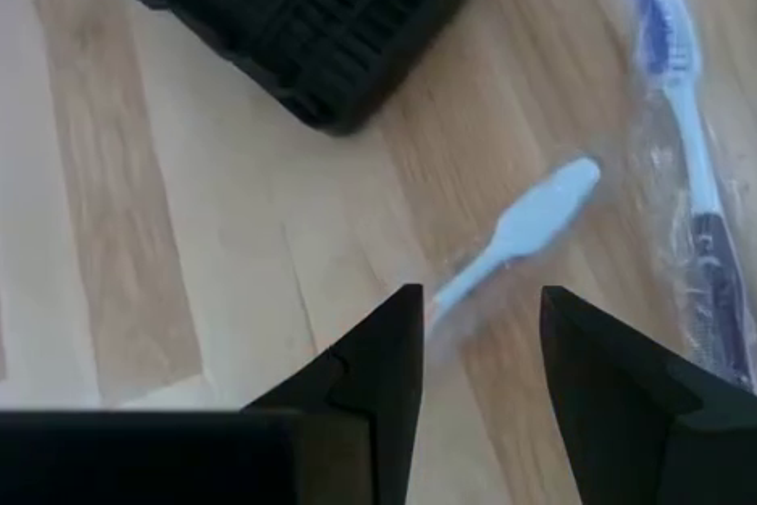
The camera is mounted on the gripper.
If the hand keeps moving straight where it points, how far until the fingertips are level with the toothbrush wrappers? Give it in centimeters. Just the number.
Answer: 3.6
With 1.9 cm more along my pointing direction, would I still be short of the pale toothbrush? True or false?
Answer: True
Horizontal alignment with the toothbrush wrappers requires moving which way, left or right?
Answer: right
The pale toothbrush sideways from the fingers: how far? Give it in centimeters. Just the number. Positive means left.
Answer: -1.2
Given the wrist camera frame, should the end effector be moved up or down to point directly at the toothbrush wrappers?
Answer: up
